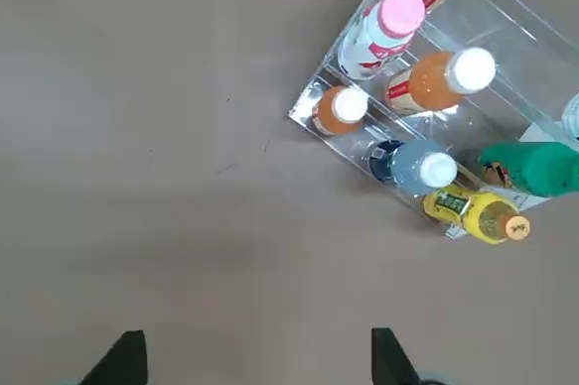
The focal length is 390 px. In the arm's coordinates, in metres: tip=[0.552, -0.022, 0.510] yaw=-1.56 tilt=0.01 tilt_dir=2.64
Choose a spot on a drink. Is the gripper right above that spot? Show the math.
Drink: pixel (437, 81)
Where the gripper would land: (281, 192)
Offset right in the image ≈ 0.161 m
Offset up in the image ≈ 0.138 m
Image right, in the arm's axes = (cos(yaw), sin(yaw)) = (cos(-1.56), sin(-1.56)) = (0.011, -1.000)
Image up, in the arm's axes = (-sin(yaw), cos(yaw)) = (1.000, 0.011)
Move = offset right × image right + offset up × image up = 0.161 × (0.011, -1.000) + 0.138 × (1.000, 0.011) = (0.140, -0.159) m
Target = tip + move = (0.552, -0.022) + (0.140, -0.159) = (0.692, -0.181) m
Distance to move = √(0.140² + (-0.159)²) = 0.212 m
Lined up (within 0.02 m)? 0.212 ≥ 0.02, so no
